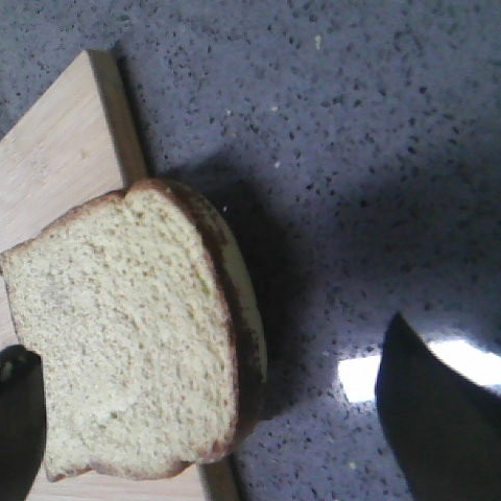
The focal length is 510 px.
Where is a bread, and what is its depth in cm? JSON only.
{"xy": [130, 294], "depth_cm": 19.4}
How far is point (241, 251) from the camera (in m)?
0.198
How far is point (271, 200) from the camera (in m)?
0.187
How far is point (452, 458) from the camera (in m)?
0.085
